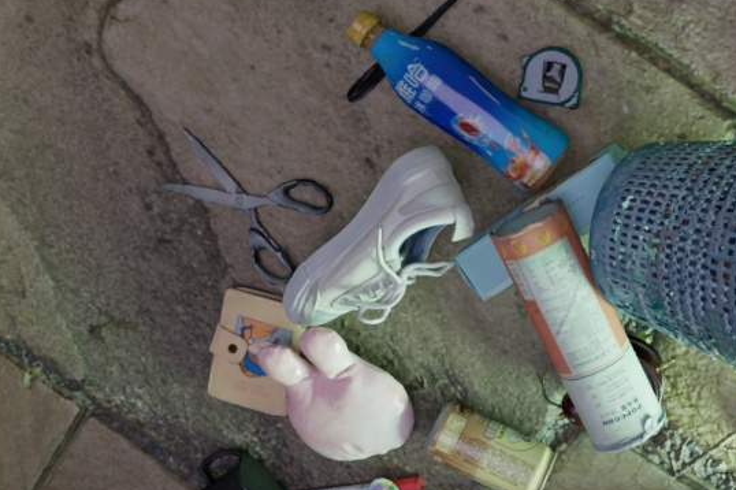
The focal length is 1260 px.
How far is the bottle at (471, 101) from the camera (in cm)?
111.4
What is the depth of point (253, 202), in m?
1.182
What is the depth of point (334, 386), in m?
1.150
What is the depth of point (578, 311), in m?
1.035
